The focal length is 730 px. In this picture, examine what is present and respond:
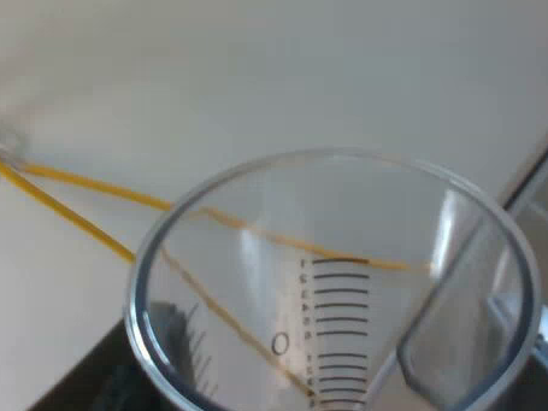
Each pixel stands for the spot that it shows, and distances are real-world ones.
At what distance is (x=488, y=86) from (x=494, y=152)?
0.081m

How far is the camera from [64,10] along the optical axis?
78.7cm

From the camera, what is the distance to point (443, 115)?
86.6 cm

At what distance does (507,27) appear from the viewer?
867mm

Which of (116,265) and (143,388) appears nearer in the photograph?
(143,388)

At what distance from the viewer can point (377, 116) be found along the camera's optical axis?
85.7cm

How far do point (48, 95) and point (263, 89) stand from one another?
0.235 meters

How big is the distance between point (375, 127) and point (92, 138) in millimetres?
324

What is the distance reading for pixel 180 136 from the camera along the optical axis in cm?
85.7

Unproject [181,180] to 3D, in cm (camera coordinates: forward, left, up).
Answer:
(87.0, 10.9, 3.0)

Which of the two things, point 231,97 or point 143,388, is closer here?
point 143,388

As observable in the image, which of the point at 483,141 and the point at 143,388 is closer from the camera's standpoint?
the point at 143,388

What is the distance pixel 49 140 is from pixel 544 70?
1.925ft

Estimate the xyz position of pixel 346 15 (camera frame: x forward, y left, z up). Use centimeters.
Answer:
(82.6, -8.2, 21.7)

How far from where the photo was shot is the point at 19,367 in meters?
0.835

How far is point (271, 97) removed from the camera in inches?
33.66

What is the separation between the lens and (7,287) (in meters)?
0.819
